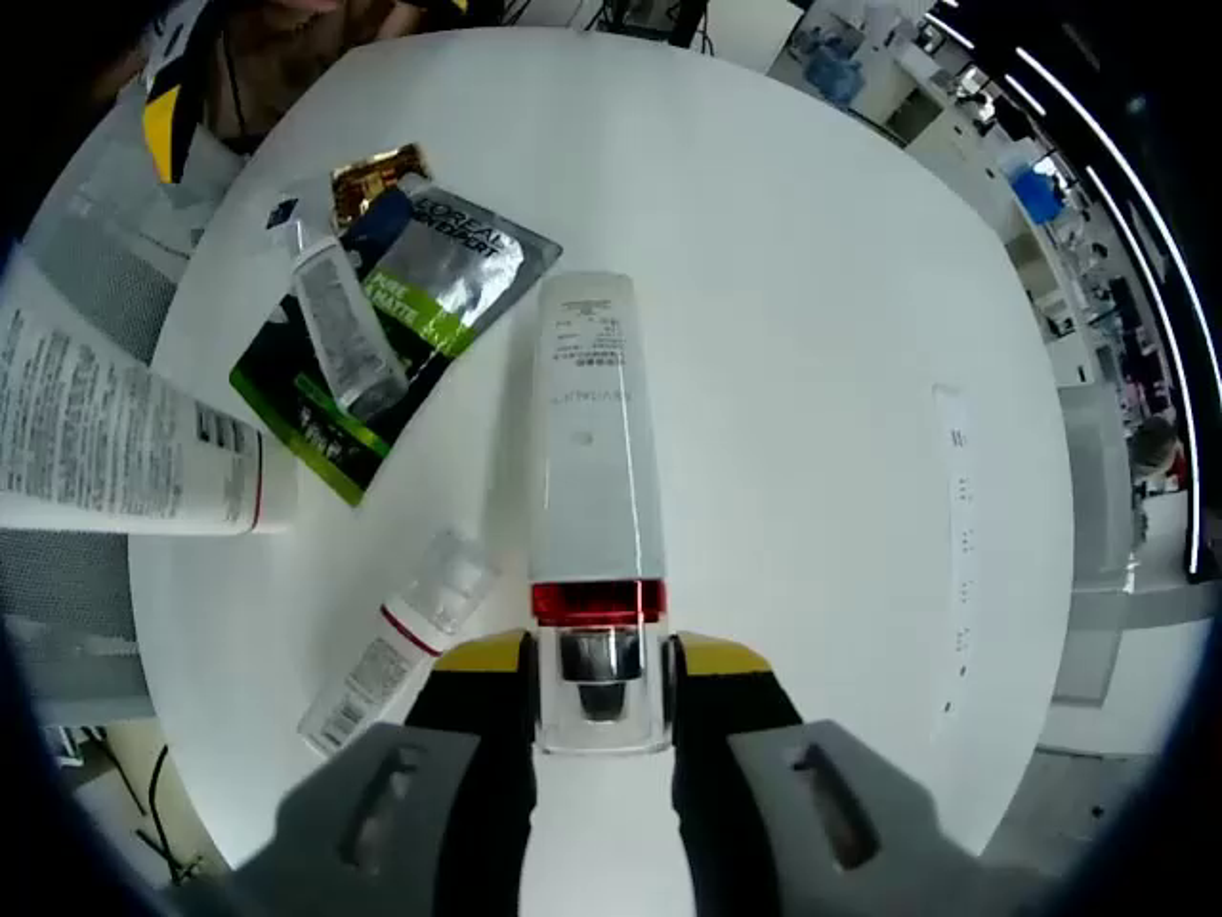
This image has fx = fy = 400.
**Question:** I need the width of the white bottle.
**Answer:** 0.036 m, roughly.

